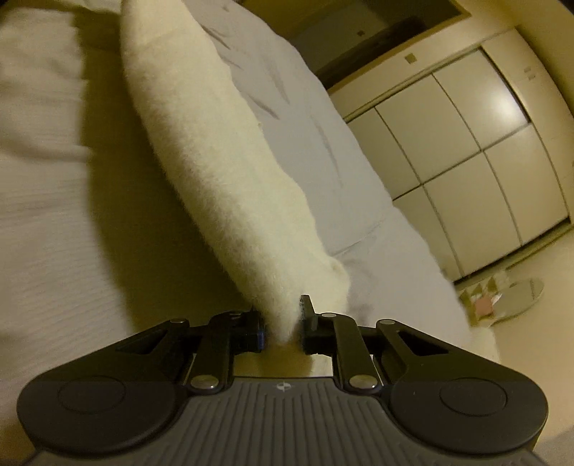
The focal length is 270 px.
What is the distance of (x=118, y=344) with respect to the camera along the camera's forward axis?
2.65 inches

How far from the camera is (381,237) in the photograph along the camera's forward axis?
0.526 metres

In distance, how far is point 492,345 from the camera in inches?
32.18

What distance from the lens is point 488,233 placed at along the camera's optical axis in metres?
1.836

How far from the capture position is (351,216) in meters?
0.492

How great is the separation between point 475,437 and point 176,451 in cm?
5.7

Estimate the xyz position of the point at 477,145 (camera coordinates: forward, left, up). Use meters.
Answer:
(1.722, -1.581, 0.839)

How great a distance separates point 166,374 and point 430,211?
2.350 metres

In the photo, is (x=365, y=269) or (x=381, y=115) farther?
(x=381, y=115)

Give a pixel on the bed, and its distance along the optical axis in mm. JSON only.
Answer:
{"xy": [341, 153], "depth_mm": 640}

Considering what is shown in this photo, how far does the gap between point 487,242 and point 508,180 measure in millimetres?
578

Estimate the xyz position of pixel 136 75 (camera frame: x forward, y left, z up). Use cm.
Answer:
(10.5, 8.1, 9.1)

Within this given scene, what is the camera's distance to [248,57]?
1.596 feet

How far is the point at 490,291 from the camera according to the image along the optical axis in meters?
1.570

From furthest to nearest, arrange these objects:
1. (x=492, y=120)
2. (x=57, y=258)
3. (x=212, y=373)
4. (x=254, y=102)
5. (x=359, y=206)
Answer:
(x=492, y=120) > (x=359, y=206) > (x=254, y=102) > (x=57, y=258) > (x=212, y=373)

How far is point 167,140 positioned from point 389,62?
2.523 meters

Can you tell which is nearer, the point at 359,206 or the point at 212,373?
the point at 212,373

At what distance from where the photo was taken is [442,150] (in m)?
1.879
